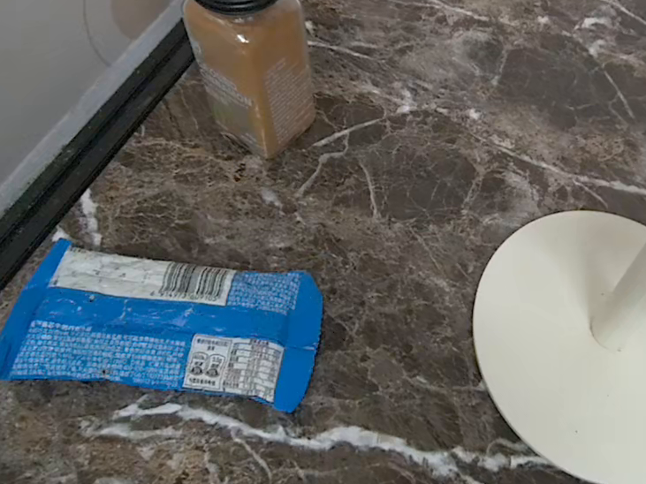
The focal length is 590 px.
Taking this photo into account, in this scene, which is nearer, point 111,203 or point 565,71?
point 111,203

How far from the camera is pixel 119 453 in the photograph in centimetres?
28.2

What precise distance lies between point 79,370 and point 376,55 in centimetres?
23.5

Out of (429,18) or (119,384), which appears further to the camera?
(429,18)

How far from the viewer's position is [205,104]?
1.221ft

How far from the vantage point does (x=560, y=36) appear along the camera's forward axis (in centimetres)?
39.0

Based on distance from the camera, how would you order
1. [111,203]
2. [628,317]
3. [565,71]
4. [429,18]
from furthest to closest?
[429,18] → [565,71] → [111,203] → [628,317]

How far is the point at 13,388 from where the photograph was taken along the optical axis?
299 mm

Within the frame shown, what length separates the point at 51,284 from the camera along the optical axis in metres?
0.308

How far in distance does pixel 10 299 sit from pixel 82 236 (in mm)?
40

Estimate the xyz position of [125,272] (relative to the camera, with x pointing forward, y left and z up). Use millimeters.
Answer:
(308, 86, -12)

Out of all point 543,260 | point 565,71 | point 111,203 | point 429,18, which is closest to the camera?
point 543,260

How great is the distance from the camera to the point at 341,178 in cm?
34.2

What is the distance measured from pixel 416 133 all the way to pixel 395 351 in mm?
129

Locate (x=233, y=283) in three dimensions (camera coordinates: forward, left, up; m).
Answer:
(0.298, 0.037, -0.017)

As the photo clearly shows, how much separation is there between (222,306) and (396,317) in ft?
0.267

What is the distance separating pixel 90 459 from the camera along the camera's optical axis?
28.2 cm

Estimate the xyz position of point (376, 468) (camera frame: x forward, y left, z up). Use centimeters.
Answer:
(26.8, -2.6, -9.3)

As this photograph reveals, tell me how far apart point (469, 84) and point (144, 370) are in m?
0.239

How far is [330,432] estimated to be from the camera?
27.7 cm

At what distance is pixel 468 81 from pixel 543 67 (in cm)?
5.5

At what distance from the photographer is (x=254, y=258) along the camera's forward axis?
0.321 metres
